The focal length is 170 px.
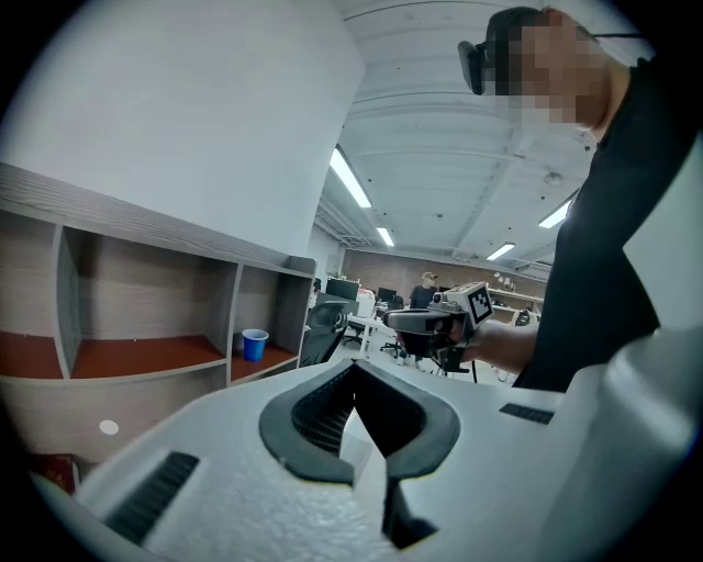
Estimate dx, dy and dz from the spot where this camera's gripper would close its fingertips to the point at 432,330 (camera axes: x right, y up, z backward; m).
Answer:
(0.115, -0.027, -0.123)

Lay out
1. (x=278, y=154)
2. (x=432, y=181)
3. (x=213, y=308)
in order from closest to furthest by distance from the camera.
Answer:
(x=213, y=308)
(x=278, y=154)
(x=432, y=181)

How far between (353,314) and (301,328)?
85.12 inches

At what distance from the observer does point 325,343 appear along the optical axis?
102.2cm

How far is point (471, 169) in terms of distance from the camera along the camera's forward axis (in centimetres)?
156.5

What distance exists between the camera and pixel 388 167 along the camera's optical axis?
1993 mm

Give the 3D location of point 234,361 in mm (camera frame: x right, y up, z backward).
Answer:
(-319, -227, -370)

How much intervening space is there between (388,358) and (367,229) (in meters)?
3.25

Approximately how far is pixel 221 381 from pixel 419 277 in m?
4.95

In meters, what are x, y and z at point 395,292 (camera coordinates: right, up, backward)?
(1.304, -0.404, -4.746)

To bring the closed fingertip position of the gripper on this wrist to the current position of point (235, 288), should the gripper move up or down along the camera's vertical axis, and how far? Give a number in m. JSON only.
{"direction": "up", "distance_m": 0.035}

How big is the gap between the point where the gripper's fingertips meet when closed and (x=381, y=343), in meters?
3.93

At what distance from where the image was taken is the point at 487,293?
24.2 centimetres

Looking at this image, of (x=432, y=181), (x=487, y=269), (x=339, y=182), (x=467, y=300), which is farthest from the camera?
(x=487, y=269)

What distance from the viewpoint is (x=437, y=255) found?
4.51 m

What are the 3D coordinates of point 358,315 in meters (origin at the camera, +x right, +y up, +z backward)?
(0.116, -0.598, -2.642)

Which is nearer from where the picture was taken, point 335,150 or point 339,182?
point 335,150

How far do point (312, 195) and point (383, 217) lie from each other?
3275mm

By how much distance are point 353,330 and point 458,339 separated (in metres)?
3.87

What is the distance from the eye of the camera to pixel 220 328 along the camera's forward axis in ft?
0.98

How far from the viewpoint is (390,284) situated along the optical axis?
4.86 m

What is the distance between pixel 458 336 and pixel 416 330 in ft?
0.24

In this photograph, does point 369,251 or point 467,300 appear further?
point 369,251

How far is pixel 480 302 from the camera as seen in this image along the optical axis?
236mm

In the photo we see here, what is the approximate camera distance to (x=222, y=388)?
28.5 centimetres

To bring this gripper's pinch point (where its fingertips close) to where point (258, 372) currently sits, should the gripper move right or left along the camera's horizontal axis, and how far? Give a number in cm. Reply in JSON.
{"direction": "left", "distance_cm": 25.2}

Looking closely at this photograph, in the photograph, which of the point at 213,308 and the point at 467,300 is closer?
the point at 467,300
